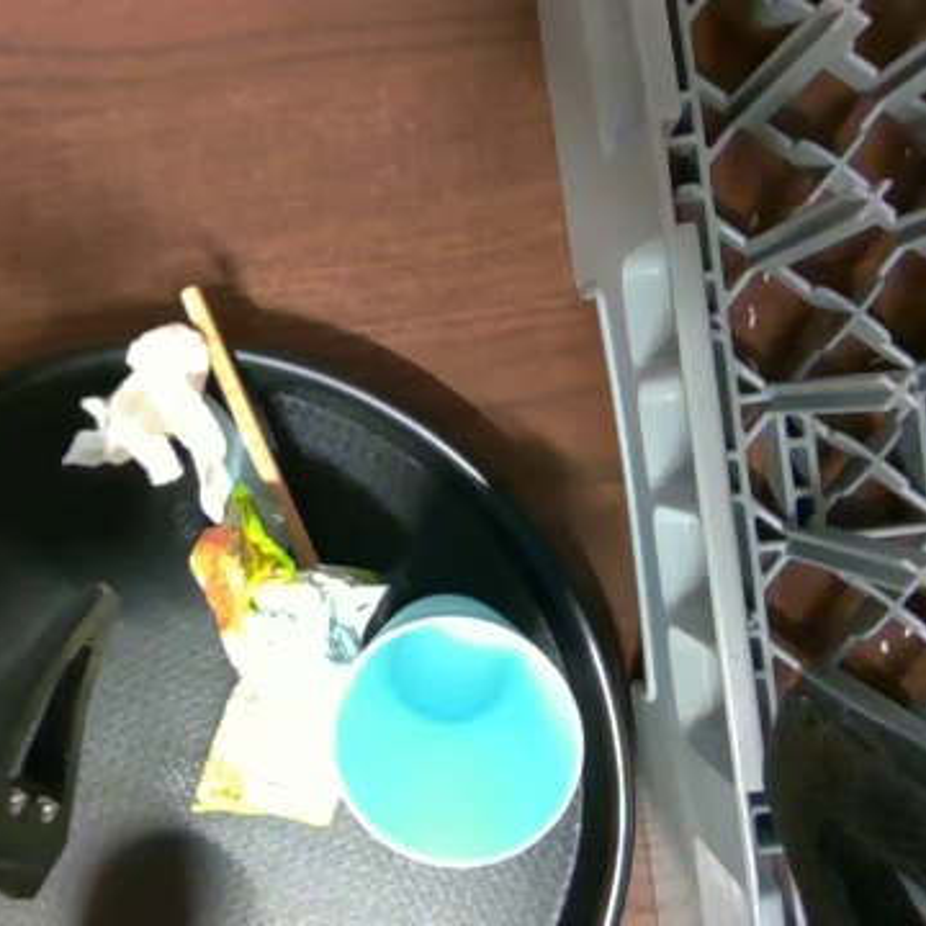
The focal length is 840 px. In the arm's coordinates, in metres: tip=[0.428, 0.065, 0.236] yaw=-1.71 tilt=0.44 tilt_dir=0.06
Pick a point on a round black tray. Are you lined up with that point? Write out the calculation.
Round black tray: at (410, 515)
Spot straight below the gripper: (401, 548)
Gap right in the picture ~ 0.003 m
Gap up in the picture ~ 0.013 m
Picture right, in the arm's axes = (cos(yaw), sin(yaw)) = (cos(-1.71), sin(-1.71)) = (-0.139, -0.990)
Picture up, in the arm's axes = (-sin(yaw), cos(yaw)) = (0.990, -0.139)
Move = gap right * picture right + gap up * picture up = 0.003 * (-0.139, -0.990) + 0.013 * (0.990, -0.139) = (0.012, -0.005) m
Goal = tip + move = (0.428, 0.065) + (0.012, -0.005) = (0.440, 0.060) m
Distance to move = sqrt(0.012**2 + (-0.005)**2) = 0.013 m
Lined up (within 0.02 m)? 0.013 < 0.02, so yes
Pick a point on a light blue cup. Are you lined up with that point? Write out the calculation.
Light blue cup: at (461, 729)
Spot straight below the gripper: (401, 548)
Gap right in the picture ~ 0.024 m
Gap up in the picture ~ -0.067 m
Picture right, in the arm's axes = (cos(yaw), sin(yaw)) = (cos(-1.71), sin(-1.71)) = (-0.139, -0.990)
Picture up, in the arm's axes = (-sin(yaw), cos(yaw)) = (0.990, -0.139)
Move = gap right * picture right + gap up * picture up = 0.024 * (-0.139, -0.990) + (-0.067) * (0.990, -0.139) = (-0.070, -0.014) m
Goal = tip + move = (0.428, 0.065) + (-0.070, -0.014) = (0.358, 0.051) m
Distance to move = sqrt((-0.070)**2 + (-0.014)**2) = 0.071 m
Lined up (within 0.02 m)? 0.071 >= 0.02, so no
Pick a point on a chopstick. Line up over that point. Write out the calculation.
Chopstick: at (191, 297)
Spot straight below the gripper: (401, 548)
Gap right in the picture ~ -0.077 m
Gap up in the picture ~ 0.095 m
Picture right, in the arm's axes = (cos(yaw), sin(yaw)) = (cos(-1.71), sin(-1.71)) = (-0.139, -0.990)
Picture up, in the arm's axes = (-sin(yaw), cos(yaw)) = (0.990, -0.139)
Move = gap right * picture right + gap up * picture up = -0.077 * (-0.139, -0.990) + 0.095 * (0.990, -0.139) = (0.105, 0.063) m
Goal = tip + move = (0.428, 0.065) + (0.105, 0.063) = (0.533, 0.128) m
Distance to move = sqrt(0.105**2 + 0.063**2) = 0.122 m
Lined up before moving (within 0.02 m)? 0.122 >= 0.02, so no
